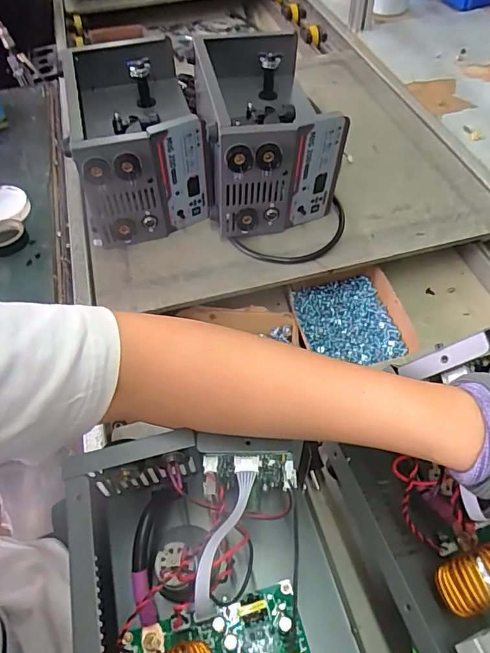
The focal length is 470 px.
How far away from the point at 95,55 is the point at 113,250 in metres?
0.310

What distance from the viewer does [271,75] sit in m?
0.719

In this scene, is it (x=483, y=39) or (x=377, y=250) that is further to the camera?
(x=483, y=39)

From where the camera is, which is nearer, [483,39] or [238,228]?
[238,228]

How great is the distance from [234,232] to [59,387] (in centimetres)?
42.7

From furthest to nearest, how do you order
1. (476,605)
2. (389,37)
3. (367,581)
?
(389,37) > (367,581) > (476,605)

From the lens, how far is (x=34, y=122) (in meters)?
0.871

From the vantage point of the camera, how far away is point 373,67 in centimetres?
99.2

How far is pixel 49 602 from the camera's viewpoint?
42.6 centimetres

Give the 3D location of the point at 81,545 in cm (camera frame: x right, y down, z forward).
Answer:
(-10.2, 13.6, 28.9)

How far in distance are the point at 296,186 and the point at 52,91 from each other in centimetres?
63.0

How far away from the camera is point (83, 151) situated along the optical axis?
55.4cm

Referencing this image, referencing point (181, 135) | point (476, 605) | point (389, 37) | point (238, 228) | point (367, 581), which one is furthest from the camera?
point (389, 37)

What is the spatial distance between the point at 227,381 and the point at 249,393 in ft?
0.052

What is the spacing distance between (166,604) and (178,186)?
49.4cm

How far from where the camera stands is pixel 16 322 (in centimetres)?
28.1

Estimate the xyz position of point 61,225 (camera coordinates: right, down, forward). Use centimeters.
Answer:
(-28.0, -15.4, 71.1)

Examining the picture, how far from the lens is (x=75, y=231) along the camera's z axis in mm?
690

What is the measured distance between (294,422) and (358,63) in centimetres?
97.7

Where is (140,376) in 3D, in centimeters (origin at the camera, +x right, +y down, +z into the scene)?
(-6.9, 3.3, 30.6)

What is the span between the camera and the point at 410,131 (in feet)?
2.671

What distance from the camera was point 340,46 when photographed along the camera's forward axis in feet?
3.486

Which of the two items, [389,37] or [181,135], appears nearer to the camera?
[181,135]
